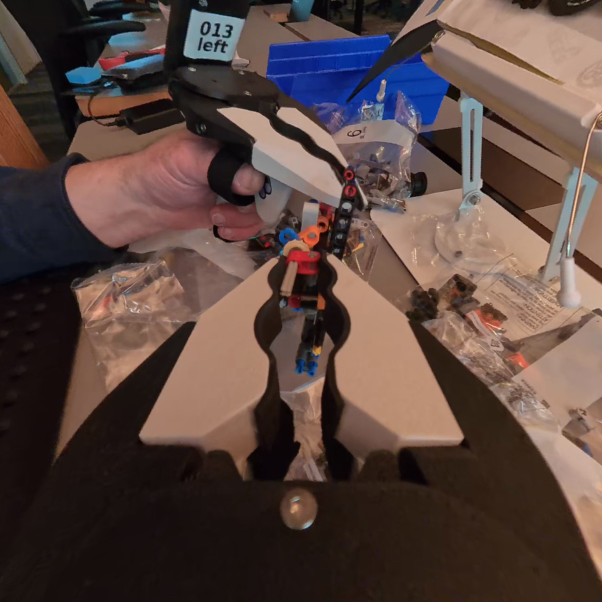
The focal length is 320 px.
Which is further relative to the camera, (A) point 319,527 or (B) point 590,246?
(B) point 590,246

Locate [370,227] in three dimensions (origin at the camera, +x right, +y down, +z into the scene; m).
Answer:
(0.082, -0.087, 0.371)

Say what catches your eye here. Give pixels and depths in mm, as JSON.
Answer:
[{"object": "white stand", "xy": [468, 165], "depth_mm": 348}]

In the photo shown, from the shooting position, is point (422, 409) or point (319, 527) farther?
point (422, 409)

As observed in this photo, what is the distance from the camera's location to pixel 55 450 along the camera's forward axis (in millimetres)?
228

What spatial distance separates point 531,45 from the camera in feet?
0.653

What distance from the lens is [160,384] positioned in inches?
2.95

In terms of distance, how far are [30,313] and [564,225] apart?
17.63 inches

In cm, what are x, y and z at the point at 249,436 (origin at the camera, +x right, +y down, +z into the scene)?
(-1.1, 3.0, 7.2)

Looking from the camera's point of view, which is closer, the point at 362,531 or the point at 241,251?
the point at 362,531

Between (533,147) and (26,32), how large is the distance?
1.402 meters

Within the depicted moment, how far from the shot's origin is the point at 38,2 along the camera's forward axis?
1049 millimetres

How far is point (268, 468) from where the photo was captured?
211mm

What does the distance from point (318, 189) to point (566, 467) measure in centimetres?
22.0

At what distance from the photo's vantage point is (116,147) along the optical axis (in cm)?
54.0

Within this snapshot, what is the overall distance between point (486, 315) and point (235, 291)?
25.3 centimetres

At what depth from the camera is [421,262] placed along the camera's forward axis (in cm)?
33.7

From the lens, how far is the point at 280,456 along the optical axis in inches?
8.47
